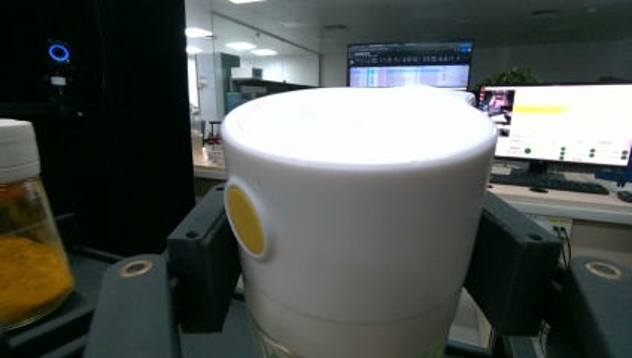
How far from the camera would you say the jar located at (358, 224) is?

0.2 ft.

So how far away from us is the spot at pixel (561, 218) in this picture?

3.7 ft.

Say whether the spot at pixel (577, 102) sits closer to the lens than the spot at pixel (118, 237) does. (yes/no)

No.

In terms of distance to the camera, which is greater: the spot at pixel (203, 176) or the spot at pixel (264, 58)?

The spot at pixel (264, 58).

